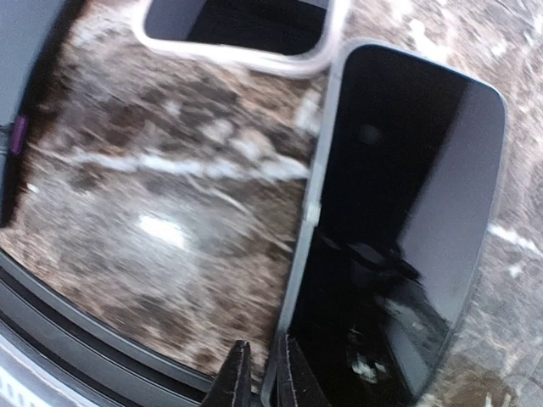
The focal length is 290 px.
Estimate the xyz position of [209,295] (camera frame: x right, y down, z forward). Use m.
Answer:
(-0.021, 0.035, 0.108)

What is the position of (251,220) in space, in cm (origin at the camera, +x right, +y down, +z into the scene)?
(-0.4, 0.6, 10.4)

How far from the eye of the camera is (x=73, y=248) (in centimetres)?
10.7

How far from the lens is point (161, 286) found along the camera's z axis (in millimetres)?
108

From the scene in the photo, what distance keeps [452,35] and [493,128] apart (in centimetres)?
4.5

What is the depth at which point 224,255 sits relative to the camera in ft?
0.348

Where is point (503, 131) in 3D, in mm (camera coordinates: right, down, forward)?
(107, -32, 97)

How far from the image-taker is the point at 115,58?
99 mm

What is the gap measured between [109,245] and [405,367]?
0.137 meters

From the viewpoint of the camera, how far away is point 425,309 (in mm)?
102

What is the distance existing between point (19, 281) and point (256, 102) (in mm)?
145

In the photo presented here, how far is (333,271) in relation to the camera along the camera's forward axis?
10.0cm

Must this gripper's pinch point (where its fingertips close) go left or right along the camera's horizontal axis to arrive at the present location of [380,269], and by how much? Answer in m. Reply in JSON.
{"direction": "right", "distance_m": 0.043}

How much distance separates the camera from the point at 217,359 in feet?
0.364

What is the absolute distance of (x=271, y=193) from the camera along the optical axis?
0.103m

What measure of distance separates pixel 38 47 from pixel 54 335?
138 mm

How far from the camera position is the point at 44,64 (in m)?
0.093

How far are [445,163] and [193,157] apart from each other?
0.096 meters

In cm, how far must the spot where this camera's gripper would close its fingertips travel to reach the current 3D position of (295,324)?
1.6

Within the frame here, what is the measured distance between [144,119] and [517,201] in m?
0.169

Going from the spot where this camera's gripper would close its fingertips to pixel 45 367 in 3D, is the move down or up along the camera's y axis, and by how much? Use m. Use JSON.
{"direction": "down", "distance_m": 0.040}

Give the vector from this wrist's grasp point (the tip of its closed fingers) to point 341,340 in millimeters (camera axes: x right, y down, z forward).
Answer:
(30, 1, 8)
